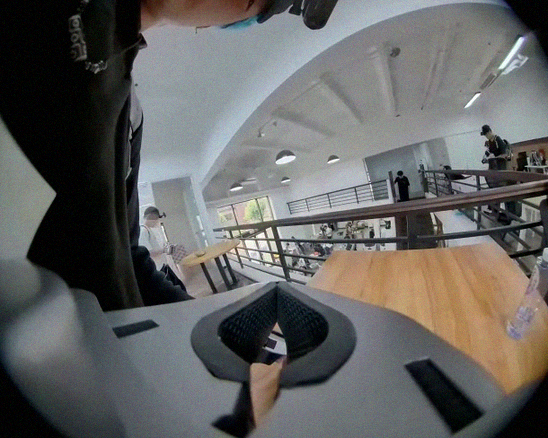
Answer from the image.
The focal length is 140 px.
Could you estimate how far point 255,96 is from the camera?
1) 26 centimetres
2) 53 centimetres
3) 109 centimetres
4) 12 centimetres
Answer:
3
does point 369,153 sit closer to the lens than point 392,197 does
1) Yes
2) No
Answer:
2
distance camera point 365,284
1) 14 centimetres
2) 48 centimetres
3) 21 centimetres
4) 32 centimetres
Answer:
2
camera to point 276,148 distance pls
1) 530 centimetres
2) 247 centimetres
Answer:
1
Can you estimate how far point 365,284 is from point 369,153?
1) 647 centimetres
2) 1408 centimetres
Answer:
1
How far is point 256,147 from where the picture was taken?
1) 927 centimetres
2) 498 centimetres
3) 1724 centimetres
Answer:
2
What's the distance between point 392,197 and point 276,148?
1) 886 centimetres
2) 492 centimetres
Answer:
2
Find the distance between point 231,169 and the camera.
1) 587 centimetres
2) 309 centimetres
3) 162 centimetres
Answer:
1
